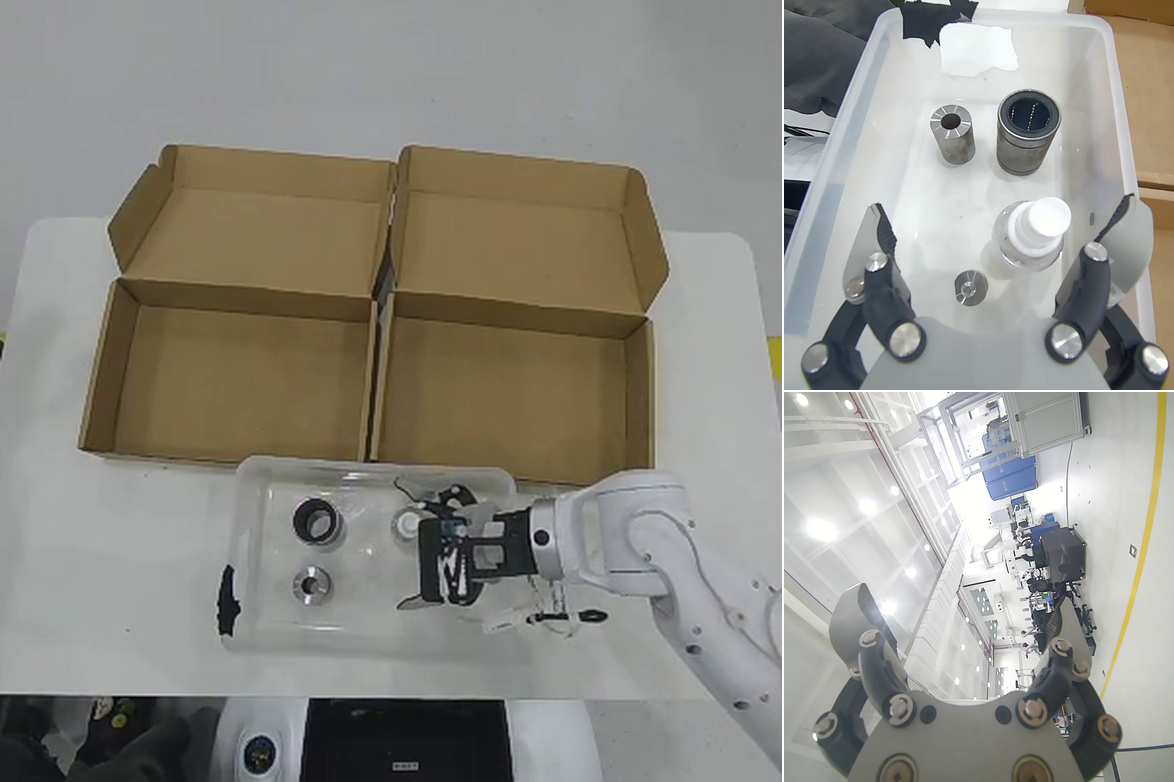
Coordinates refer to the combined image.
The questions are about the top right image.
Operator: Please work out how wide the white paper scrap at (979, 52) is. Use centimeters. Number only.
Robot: 4.5
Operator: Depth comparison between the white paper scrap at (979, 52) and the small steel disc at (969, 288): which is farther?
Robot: white paper scrap
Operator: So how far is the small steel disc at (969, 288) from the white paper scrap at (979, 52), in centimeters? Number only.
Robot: 21.3
